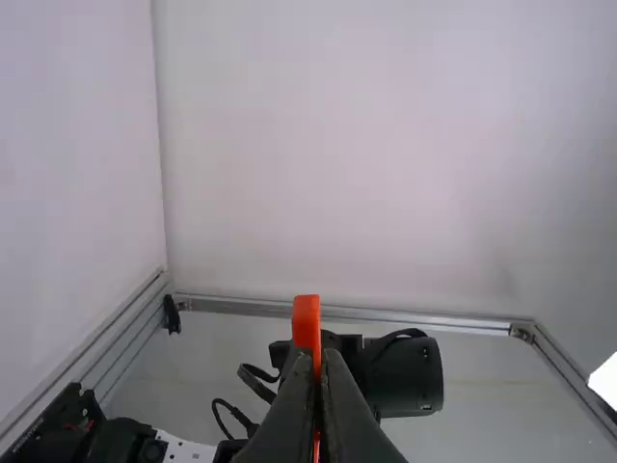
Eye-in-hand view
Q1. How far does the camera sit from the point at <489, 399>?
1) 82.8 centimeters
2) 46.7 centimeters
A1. 1

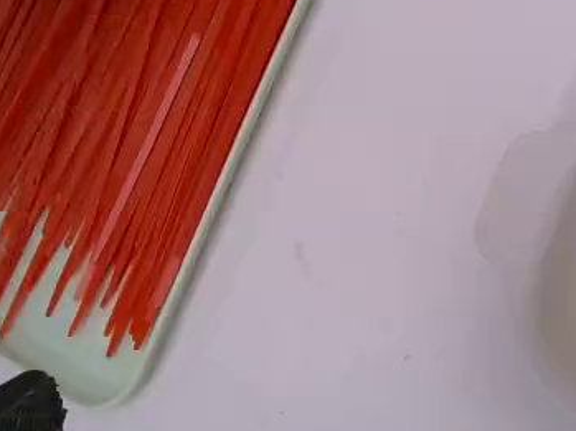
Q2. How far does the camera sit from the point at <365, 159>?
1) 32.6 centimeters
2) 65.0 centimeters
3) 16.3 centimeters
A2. 1

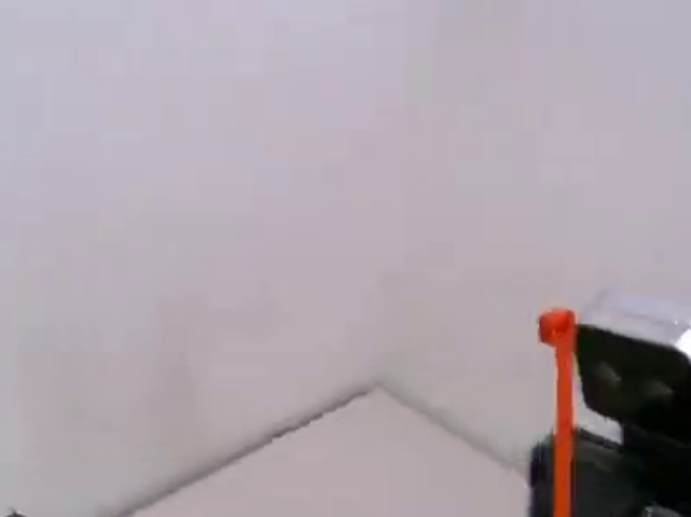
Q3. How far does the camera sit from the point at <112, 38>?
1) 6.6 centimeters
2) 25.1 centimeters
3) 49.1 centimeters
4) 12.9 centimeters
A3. 3

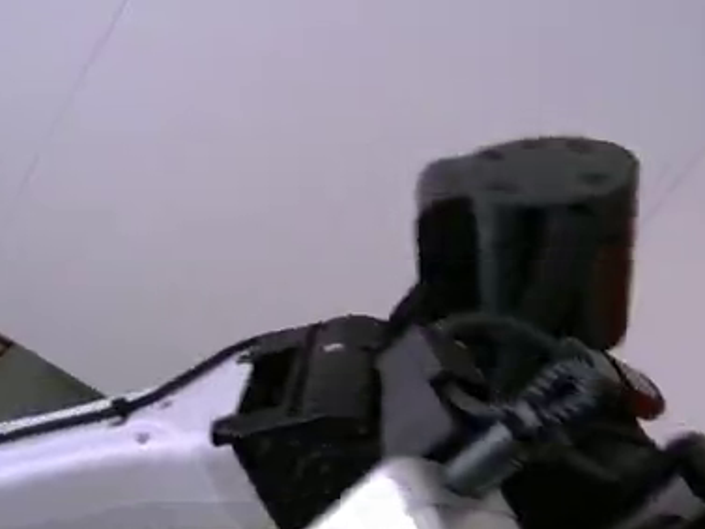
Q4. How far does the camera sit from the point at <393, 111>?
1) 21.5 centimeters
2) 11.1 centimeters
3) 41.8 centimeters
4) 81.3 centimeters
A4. 4

